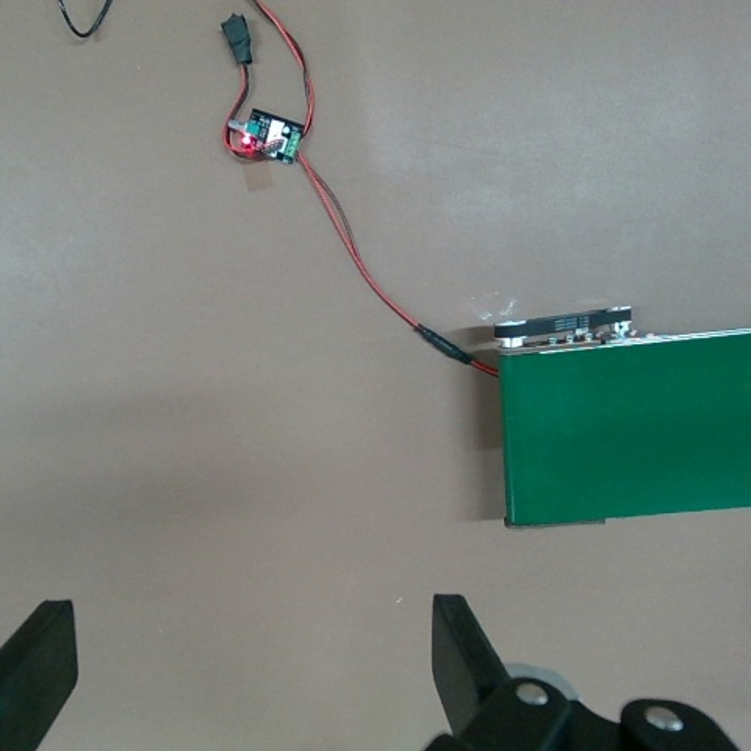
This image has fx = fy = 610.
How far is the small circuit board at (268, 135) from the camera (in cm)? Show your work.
Real span ≈ 4.9 cm
Edge pixels: (244, 127), (297, 145)
Apparent span = √((297 − 244)² + (145 − 127)²) = 56 px
Depth = focal length × real span / apparent span = 610 × 4.9 / 56 = 53.4 cm
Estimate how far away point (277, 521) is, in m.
0.605
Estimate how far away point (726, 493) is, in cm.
49.9
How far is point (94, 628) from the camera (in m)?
0.638
